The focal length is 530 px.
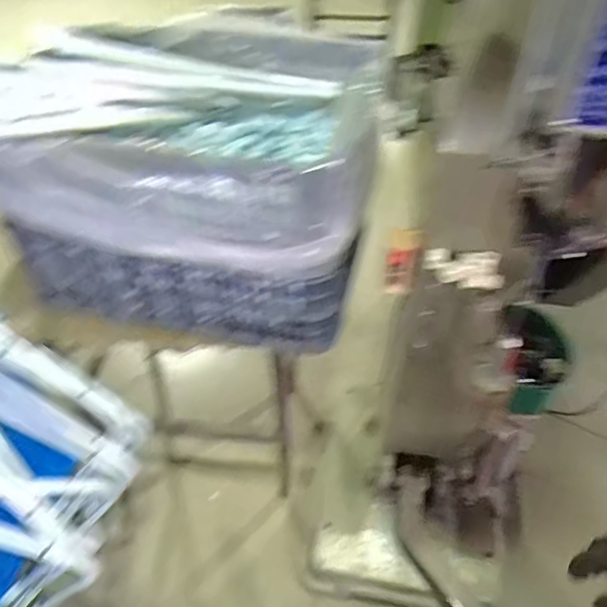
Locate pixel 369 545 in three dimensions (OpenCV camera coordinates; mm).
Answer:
(158, 575, 1282)

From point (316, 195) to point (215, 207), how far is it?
143 millimetres

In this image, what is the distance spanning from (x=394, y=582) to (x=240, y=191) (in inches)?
40.41

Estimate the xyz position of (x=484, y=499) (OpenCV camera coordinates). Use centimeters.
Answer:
(42.4, 45.7, 125.2)

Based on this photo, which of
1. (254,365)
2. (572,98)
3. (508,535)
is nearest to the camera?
(572,98)

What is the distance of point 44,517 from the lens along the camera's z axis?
0.91m

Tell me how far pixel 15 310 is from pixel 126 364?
0.60 metres

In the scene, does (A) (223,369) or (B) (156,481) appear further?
(A) (223,369)

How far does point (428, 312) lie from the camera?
844mm

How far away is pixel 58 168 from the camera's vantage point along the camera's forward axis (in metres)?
0.70

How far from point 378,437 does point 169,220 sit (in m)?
0.98

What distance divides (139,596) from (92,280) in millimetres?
867

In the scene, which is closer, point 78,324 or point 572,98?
point 572,98

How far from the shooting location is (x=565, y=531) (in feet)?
4.60

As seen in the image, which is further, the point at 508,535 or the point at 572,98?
the point at 508,535

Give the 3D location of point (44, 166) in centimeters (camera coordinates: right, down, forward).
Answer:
(-34.9, -18.5, 70.4)

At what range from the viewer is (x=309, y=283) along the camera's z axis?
0.82 metres

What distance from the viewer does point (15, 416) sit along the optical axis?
0.95m

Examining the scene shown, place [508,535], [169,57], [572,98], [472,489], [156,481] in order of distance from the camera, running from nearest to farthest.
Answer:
[572,98], [169,57], [472,489], [508,535], [156,481]

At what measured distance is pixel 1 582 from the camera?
1.23 metres

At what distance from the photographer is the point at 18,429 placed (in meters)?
0.95

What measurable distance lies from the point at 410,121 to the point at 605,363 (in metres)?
1.64

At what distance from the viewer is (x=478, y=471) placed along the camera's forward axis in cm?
121.6
